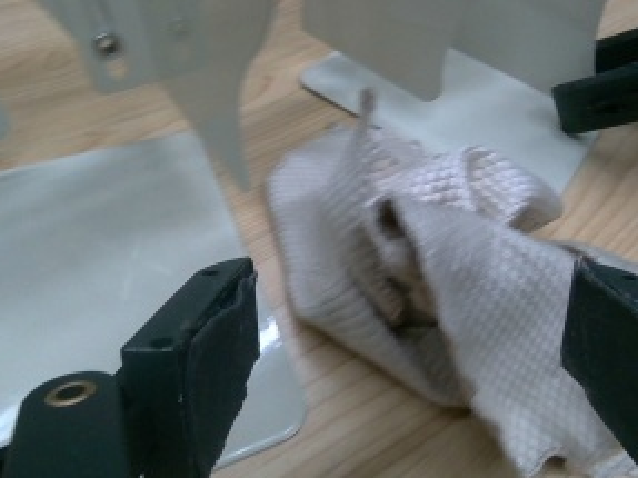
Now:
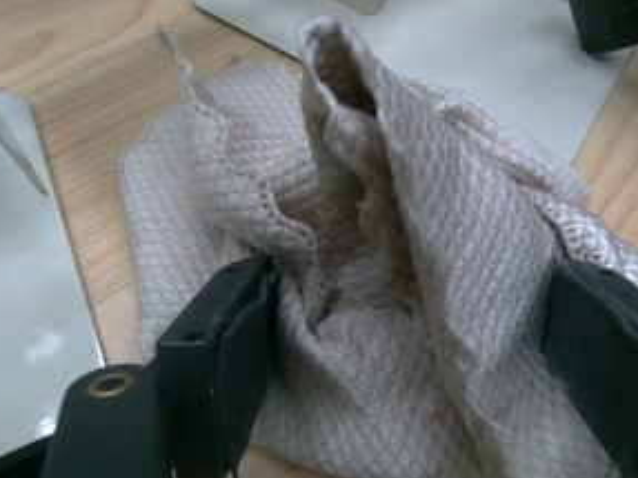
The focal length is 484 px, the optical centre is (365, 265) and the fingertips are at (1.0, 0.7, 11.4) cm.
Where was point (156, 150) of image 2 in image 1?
[290, 173]
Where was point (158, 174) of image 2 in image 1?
[293, 188]
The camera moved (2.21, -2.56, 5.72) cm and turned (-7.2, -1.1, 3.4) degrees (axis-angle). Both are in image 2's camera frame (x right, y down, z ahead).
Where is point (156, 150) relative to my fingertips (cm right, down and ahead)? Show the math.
Same point in image 1: (290, 173)
Lens distortion: small
Corrected for the turn = (290, 173) rotated by (7.2, 1.1, -3.4) degrees = (290, 113)
Shift in x = 290 - 156 = 134 px
Pixels from centre = 290 - 365 = -75 px
Depth = (focal length × move right - pixels from centre × move ahead) / shift = (484 × 2.21 - (-75) × 5.72) / 134 = (1069.64 - (-429)) / 134 = 1498.64 / 134 = 11.2 cm
Right of the camera = (x - centre x) × depth / focal length = (156 - 365) × 11.2 / 484 = -4.8 cm
Down from the camera = (y - centre y) × depth / focal length = (150 - 265) × 11.2 / 484 = -2.7 cm
Offset = (right, down, depth) - fingertips = (-4.8, -2.7, 11.2) - (1.0, 0.7, 11.4) = (-5.8, -3.4, -0.2) cm
Would the fingertips close on that exact spot? no
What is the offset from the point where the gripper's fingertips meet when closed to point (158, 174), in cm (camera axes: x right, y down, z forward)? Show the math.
Same point in image 1: (293, 188)
Lens distortion: small
Corrected for the turn = (293, 188) rotated by (7.2, 1.1, -3.4) degrees = (294, 129)
Shift in x = 294 - 158 = 136 px
Pixels from centre = 294 - 365 = -71 px
Depth = (focal length × move right - pixels from centre × move ahead) / shift = (484 × 2.21 - (-71) × 5.72) / 136 = (1069.64 - (-406.12)) / 136 = 1475.76 / 136 = 10.9 cm
Right of the camera = (x - centre x) × depth / focal length = (158 - 365) × 10.9 / 484 = -4.7 cm
Down from the camera = (y - centre y) × depth / focal length = (174 - 265) × 10.9 / 484 = -2.0 cm
Offset = (right, down, depth) - fingertips = (-4.7, -2.0, 10.9) - (1.0, 0.7, 11.4) = (-5.7, -2.7, -0.5) cm
Would the fingertips close on that exact spot? no
